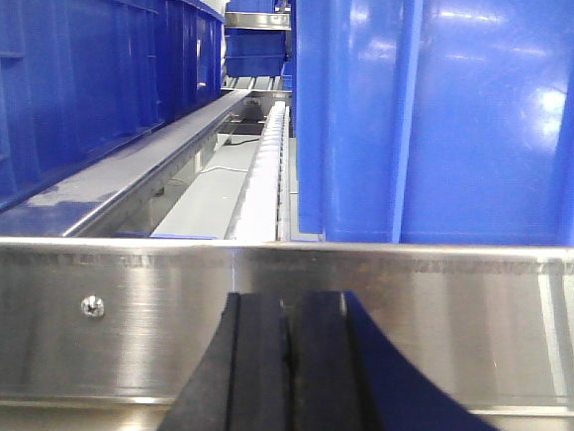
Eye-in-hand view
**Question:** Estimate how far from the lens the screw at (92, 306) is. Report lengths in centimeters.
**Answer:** 20.4 centimeters

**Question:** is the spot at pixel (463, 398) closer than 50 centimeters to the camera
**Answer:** yes

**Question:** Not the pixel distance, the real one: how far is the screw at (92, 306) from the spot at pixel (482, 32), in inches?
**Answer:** 7.5 inches

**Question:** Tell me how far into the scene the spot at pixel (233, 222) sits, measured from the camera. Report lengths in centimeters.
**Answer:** 28.4 centimeters

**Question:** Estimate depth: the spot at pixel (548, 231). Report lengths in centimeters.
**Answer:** 21.1 centimeters

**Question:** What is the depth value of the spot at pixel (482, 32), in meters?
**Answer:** 0.185 meters

